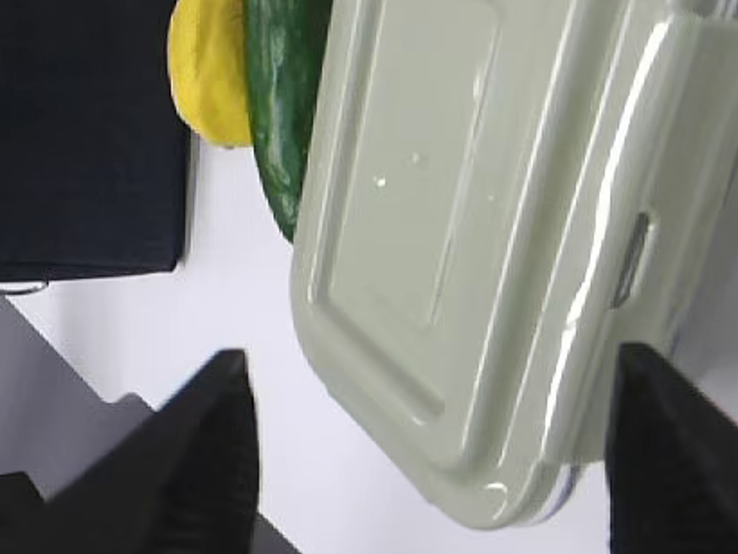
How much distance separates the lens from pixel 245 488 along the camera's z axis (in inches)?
4.50

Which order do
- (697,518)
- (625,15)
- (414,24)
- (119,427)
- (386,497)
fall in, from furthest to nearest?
(119,427) → (386,497) → (414,24) → (625,15) → (697,518)

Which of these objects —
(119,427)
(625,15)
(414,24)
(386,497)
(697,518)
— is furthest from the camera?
(119,427)

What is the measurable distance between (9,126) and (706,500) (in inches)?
14.30

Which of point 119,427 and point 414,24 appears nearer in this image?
point 414,24

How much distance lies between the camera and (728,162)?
159mm

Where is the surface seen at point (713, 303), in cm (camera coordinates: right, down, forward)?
(8.0, 0.6, 20.0)

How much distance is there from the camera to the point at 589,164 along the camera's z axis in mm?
150

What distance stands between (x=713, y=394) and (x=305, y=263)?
4.12 inches

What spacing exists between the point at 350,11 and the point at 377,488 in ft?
0.616

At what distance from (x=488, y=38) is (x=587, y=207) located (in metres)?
0.040

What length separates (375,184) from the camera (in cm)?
20.4

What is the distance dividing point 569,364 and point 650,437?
0.215 feet

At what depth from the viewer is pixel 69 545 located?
77 mm

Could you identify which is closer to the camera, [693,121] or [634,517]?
[634,517]

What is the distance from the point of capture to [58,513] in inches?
3.27

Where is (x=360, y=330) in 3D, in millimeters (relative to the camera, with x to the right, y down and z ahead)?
(-2, 13, 213)

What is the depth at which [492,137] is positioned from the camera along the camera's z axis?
0.548 ft

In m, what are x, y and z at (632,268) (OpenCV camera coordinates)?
(0.047, -0.001, 0.154)

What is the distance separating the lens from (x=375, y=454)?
328 millimetres

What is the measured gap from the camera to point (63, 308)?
66.3 cm

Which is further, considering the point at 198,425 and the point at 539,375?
the point at 539,375

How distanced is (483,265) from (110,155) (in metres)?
0.280
